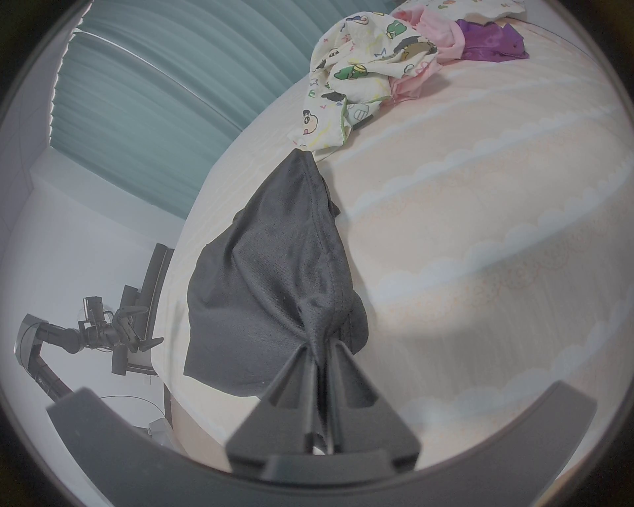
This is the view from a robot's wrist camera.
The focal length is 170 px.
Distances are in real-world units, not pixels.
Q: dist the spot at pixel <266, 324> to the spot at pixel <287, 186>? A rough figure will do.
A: about 14 cm
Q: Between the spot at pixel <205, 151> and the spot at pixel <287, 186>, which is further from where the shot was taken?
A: the spot at pixel <205, 151>
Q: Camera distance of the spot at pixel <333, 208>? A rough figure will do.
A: about 15 cm
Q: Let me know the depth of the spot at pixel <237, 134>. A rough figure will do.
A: about 126 cm
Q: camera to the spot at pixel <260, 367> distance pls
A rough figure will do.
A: about 13 cm
